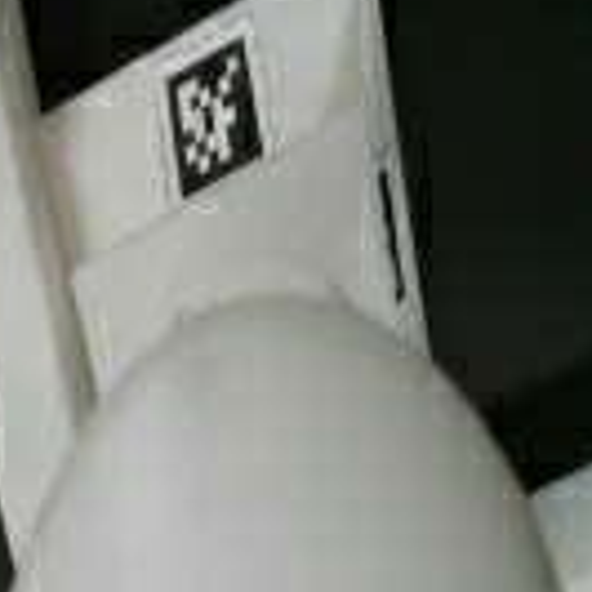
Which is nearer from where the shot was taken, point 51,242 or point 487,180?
point 51,242

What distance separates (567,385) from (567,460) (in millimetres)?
13

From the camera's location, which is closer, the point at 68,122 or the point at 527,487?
the point at 68,122

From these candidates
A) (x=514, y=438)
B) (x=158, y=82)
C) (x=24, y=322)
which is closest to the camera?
(x=24, y=322)

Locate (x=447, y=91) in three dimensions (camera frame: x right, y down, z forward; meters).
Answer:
(0.039, -0.030, 0.191)

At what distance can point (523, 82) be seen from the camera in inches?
7.59

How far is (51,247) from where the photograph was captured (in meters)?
0.167

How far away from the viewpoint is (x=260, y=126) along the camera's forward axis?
0.587 feet

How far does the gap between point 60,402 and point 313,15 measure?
8.2 cm

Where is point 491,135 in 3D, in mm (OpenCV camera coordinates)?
(51, -24, 194)

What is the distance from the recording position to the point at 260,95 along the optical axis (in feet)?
0.586

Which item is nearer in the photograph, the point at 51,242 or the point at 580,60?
the point at 51,242

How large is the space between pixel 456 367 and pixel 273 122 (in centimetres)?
6.5

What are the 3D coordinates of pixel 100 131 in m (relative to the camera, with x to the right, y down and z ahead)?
(-0.050, -0.024, 0.175)

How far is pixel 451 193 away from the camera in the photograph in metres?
0.194

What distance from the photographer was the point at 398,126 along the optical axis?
0.625 ft

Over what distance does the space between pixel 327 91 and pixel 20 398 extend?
86 mm

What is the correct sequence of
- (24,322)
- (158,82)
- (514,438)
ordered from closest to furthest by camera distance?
(24,322) → (158,82) → (514,438)

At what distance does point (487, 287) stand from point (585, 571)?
0.048 m

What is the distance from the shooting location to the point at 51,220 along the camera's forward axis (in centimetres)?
17.0

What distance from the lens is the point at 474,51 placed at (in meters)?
0.190

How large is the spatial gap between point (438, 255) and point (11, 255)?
11.1 cm

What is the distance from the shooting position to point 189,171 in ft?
0.583
